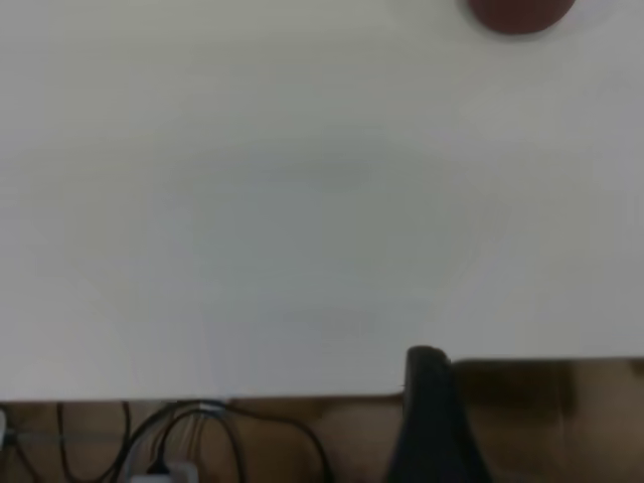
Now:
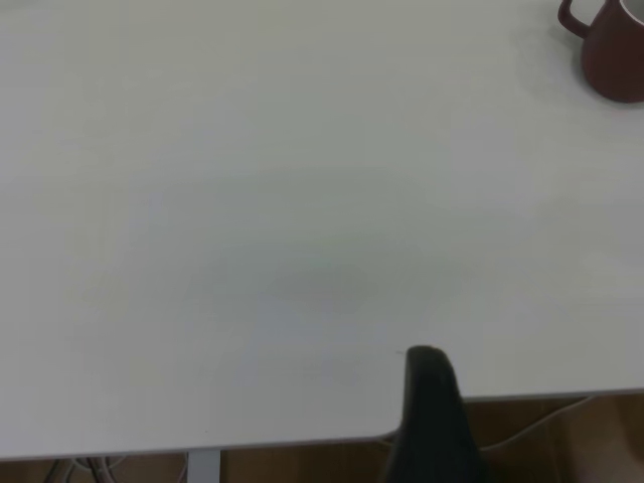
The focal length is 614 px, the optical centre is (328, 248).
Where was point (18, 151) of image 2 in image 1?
[19, 72]
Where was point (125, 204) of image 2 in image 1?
[134, 137]
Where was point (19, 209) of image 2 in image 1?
[23, 138]
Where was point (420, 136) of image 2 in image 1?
[453, 69]
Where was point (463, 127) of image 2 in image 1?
[501, 59]
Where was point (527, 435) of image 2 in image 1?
hidden
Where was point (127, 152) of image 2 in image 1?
[134, 77]
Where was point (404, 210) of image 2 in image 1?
[430, 154]
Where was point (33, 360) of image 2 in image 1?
[46, 301]
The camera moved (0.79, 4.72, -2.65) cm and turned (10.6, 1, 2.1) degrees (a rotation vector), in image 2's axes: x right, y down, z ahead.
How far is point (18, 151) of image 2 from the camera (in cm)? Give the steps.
Match in image 1: (19, 72)
Lens distortion: small
With the camera's turn undone = (19, 72) rotated by (-10.6, -1, -2.1) degrees = (12, 200)
Shift in y = 200 - 151 = 49 px
Pixels from centre = 200 - 248 = -48 px
Depth = (focal length · move down - pixels from centre · move ahead) / shift = (614 · 4.72 - (-48) · (-2.65)) / 49 = (2898.08 - 127.2) / 49 = 2770.88 / 49 = 56.5 cm
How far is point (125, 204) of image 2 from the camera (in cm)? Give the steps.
Match in image 1: (134, 137)
Lens distortion: small
With the camera's turn undone = (134, 137) rotated by (-10.6, -1, -2.1) degrees = (123, 259)
Shift in y = 259 - 204 = 55 px
Pixels from centre = 259 - 248 = 11 px
Depth = (focal length · move down - pixels from centre · move ahead) / shift = (614 · 4.72 - 11 · (-2.65)) / 55 = (2898.08 - (-29.15)) / 55 = 2927.23 / 55 = 53.2 cm
